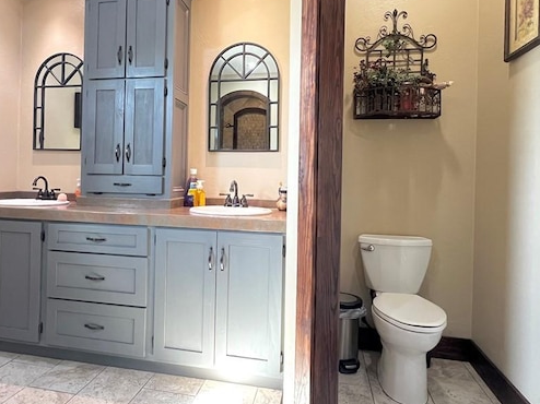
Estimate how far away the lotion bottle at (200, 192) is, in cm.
239.5
